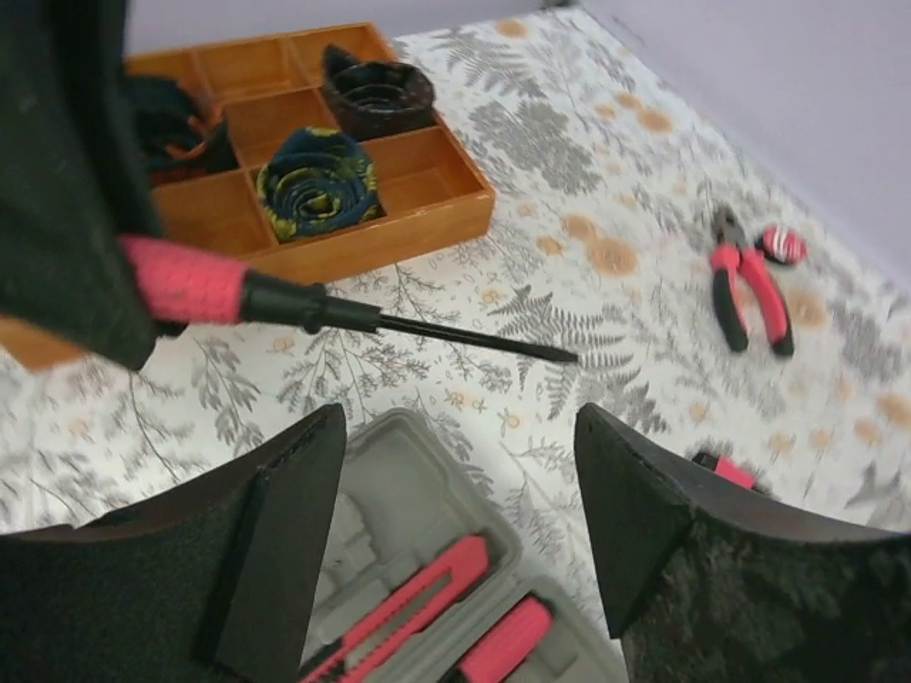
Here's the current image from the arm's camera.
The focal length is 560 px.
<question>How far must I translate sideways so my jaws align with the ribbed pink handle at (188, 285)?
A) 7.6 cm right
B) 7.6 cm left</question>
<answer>B</answer>
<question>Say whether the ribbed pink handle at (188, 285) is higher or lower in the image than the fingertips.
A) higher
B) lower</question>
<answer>A</answer>
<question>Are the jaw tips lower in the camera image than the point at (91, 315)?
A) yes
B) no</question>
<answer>A</answer>
